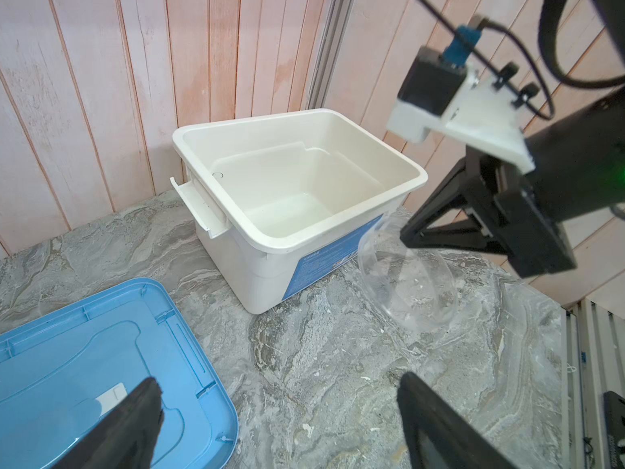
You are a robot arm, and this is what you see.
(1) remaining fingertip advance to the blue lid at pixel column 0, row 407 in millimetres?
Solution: 112
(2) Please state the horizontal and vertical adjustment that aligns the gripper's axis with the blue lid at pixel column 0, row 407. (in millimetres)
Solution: left 277 and down 178
